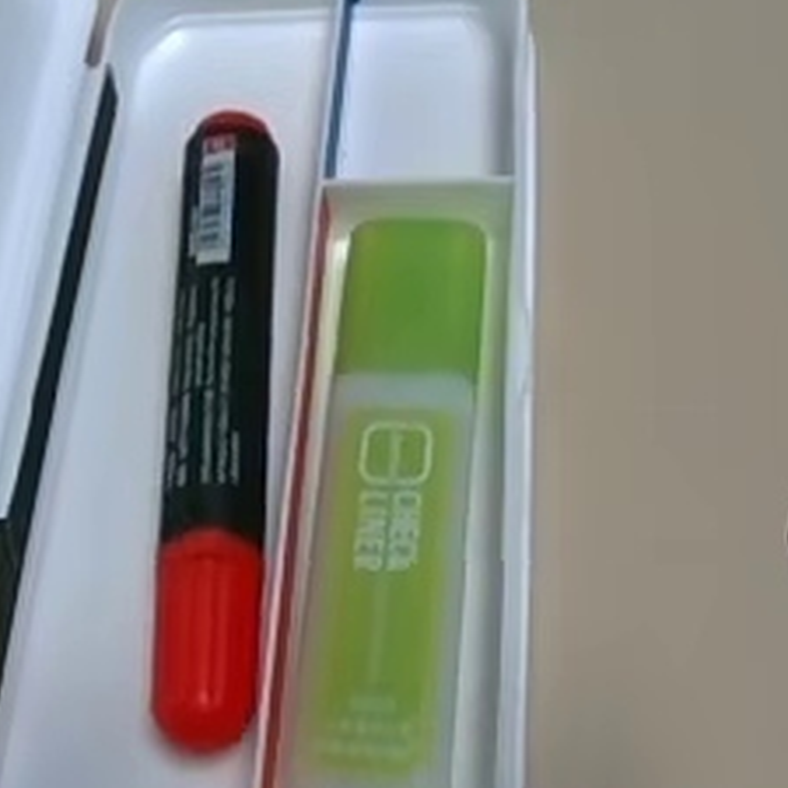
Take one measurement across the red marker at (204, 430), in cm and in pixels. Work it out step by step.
Real span: about 1.7 cm
Edges: (164, 429), (266, 434)
Span in pixels = sqrt((266 - 164)^2 + (434 - 429)^2) = 102 px
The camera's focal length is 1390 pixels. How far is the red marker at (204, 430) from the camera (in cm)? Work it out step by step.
Distance from the camera = focal length * real span / span in pixels = 1390 * 1.7 / 102 = 23.2 cm
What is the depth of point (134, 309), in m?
0.255
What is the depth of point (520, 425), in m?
0.234
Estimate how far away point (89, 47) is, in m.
0.293
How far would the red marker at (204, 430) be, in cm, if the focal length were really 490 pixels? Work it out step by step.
Distance from the camera = focal length * real span / span in pixels = 490 * 1.7 / 102 = 8.2 cm
